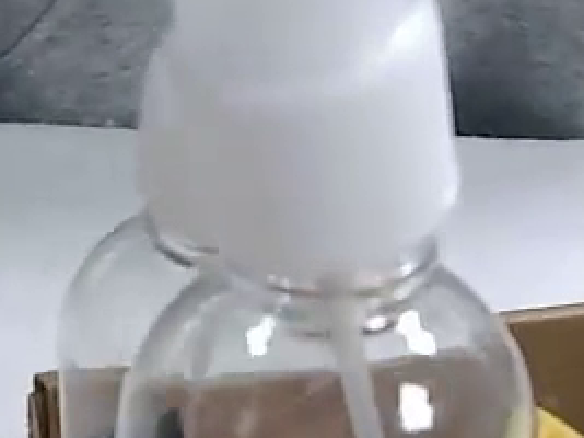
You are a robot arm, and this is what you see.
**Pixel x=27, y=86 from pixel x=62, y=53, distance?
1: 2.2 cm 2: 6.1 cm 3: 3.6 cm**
1

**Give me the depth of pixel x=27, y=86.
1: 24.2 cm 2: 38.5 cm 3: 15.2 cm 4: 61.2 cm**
2

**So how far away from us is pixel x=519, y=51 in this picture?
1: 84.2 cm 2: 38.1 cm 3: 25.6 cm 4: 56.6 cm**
2

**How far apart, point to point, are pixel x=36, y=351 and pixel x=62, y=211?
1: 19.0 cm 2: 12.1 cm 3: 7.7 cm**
3

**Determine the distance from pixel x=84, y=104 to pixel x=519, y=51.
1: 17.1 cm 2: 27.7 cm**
1

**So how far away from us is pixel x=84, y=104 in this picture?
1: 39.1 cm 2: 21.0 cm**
1

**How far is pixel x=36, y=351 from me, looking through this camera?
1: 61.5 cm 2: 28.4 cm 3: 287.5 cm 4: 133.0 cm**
2

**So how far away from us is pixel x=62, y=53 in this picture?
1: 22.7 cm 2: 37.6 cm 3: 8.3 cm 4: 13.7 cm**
2

